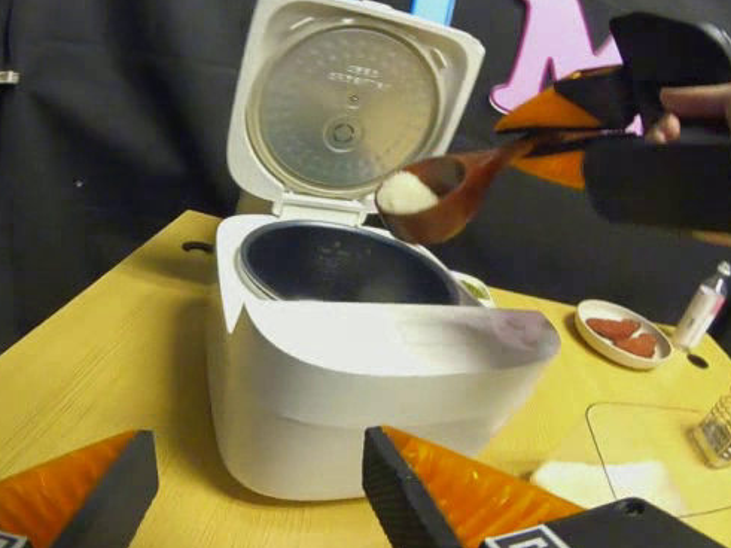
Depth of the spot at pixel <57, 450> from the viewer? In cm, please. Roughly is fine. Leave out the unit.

29

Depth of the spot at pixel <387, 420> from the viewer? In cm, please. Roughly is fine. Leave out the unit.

28

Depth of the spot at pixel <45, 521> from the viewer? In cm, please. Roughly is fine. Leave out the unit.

8

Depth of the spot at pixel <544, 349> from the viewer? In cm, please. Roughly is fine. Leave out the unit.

31

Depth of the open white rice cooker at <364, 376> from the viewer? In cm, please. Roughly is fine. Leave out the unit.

26

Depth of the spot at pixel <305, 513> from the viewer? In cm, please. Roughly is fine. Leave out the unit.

33

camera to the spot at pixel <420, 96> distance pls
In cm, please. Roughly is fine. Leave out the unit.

46

